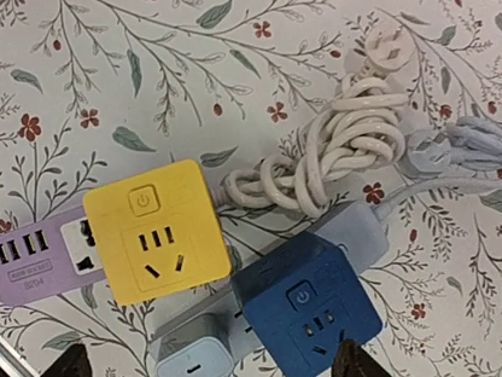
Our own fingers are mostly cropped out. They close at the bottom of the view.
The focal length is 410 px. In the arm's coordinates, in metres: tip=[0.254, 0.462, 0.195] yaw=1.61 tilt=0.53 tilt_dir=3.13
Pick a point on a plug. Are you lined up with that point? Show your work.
Plug: at (303, 299)
Where the gripper would land: (204, 284)
Offset right in the picture: about 0.049 m
Offset up in the picture: about -0.010 m
Picture right, in the arm's axes = (cos(yaw), sin(yaw)) = (cos(1.61), sin(1.61)) = (-0.039, 0.999)
Picture up, in the arm's axes = (-sin(yaw), cos(yaw)) = (-0.999, -0.039)
Move = offset right * picture right + offset up * picture up = 0.049 * (-0.039, 0.999) + (-0.010) * (-0.999, -0.039) = (0.008, 0.049) m
Target = tip + move = (0.254, 0.462) + (0.008, 0.049) = (0.262, 0.511) m
Length of the move = sqrt(0.008^2 + 0.049^2) = 0.050 m
Lined up (within 0.02 m)? 0.050 >= 0.02, so no
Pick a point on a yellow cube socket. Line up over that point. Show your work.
Yellow cube socket: at (155, 227)
Where the gripper would land: (204, 284)
Offset right in the picture: about -0.022 m
Offset up in the picture: about 0.028 m
Picture right, in the arm's axes = (cos(yaw), sin(yaw)) = (cos(1.61), sin(1.61)) = (-0.039, 0.999)
Picture up, in the arm's axes = (-sin(yaw), cos(yaw)) = (-0.999, -0.039)
Move = offset right * picture right + offset up * picture up = -0.022 * (-0.039, 0.999) + 0.028 * (-0.999, -0.039) = (-0.027, -0.023) m
Target = tip + move = (0.254, 0.462) + (-0.027, -0.023) = (0.227, 0.439) m
Length of the move = sqrt((-0.027)^2 + (-0.023)^2) = 0.035 m
Lined up before moving (within 0.02 m)? 0.035 >= 0.02, so no
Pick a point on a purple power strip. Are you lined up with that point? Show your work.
Purple power strip: at (48, 257)
Where the gripper would land: (204, 284)
Offset right in the picture: about -0.098 m
Offset up in the picture: about 0.003 m
Picture right, in the arm's axes = (cos(yaw), sin(yaw)) = (cos(1.61), sin(1.61)) = (-0.039, 0.999)
Picture up, in the arm's axes = (-sin(yaw), cos(yaw)) = (-0.999, -0.039)
Move = offset right * picture right + offset up * picture up = -0.098 * (-0.039, 0.999) + 0.003 * (-0.999, -0.039) = (0.001, -0.098) m
Target = tip + move = (0.254, 0.462) + (0.001, -0.098) = (0.255, 0.364) m
Length of the move = sqrt(0.001^2 + (-0.098)^2) = 0.098 m
Lined up (within 0.02 m)? 0.098 >= 0.02, so no
